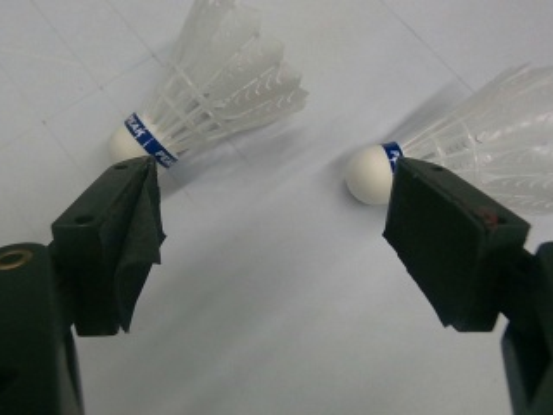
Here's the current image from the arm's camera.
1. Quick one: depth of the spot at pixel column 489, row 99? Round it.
15 cm
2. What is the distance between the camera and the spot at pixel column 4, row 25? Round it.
17 cm
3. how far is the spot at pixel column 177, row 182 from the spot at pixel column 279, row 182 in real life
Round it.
5 cm
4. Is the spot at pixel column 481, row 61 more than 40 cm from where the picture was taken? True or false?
False
